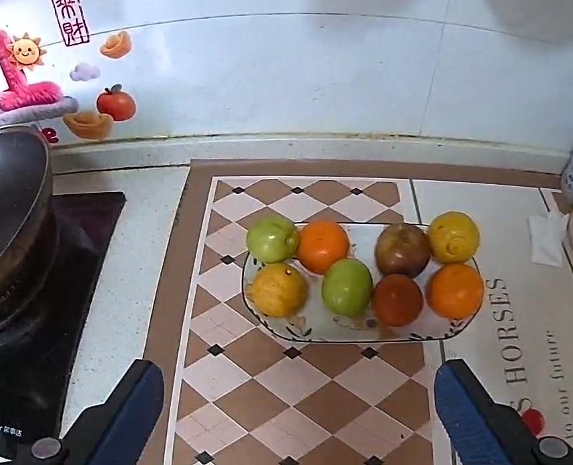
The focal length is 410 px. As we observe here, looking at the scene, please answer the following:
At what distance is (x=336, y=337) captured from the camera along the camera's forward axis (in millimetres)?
419

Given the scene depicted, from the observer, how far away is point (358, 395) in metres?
0.392

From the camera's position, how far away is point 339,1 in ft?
1.390

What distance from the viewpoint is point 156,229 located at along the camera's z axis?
0.539 metres

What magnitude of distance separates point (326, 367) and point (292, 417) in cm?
6.5

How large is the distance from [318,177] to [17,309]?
443mm

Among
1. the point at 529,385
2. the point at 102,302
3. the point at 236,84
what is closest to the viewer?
the point at 529,385

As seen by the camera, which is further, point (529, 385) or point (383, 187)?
point (383, 187)

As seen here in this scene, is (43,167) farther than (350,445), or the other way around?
(43,167)

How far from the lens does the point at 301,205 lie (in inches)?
21.97

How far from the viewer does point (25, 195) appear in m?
0.463

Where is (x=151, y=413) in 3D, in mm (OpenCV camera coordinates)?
(-38, 51, 103)

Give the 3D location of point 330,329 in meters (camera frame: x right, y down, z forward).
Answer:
(0.047, 0.105, 0.431)

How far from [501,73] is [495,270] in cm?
27.0

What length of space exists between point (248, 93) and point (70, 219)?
32.0 cm

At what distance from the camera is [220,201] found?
1.857ft

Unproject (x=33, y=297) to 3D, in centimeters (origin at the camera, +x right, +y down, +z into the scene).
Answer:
(-30.0, 7.3, 41.3)

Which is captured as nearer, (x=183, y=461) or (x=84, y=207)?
(x=183, y=461)

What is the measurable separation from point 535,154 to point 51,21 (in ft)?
2.444

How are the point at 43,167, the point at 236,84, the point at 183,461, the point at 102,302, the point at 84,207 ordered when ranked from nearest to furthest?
the point at 183,461, the point at 43,167, the point at 102,302, the point at 236,84, the point at 84,207

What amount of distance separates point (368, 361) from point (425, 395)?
0.236 feet

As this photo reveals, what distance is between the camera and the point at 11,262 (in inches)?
13.62

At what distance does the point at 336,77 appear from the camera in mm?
510
